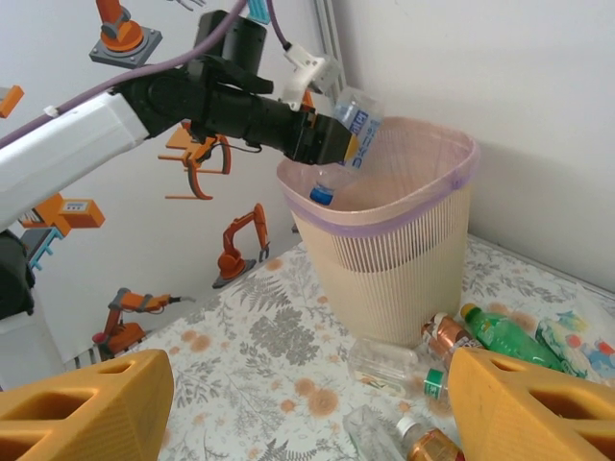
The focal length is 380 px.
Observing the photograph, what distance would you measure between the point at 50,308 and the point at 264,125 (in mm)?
599

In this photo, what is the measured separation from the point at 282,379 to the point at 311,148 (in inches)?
15.28

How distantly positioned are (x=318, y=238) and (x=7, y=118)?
1.730 feet

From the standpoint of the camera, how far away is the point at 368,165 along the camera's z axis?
68.1cm

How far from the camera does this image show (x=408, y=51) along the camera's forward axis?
0.753m

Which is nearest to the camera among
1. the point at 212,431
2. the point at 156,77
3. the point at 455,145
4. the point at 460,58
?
the point at 156,77

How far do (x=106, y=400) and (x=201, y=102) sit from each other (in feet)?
1.206

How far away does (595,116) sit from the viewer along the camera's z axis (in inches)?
21.09

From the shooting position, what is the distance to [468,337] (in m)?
0.541

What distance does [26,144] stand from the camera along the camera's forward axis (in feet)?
1.081

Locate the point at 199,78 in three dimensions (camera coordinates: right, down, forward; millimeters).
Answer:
(-110, -153, 380)

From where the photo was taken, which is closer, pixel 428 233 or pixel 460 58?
pixel 428 233

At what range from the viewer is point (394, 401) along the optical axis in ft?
1.804

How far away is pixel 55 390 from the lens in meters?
0.071

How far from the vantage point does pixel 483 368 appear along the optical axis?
0.256 feet

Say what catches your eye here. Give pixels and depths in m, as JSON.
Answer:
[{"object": "bin", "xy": [384, 259], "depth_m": 0.481}]

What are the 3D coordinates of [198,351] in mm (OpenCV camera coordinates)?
(-210, 232, 721)

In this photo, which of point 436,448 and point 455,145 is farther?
point 455,145
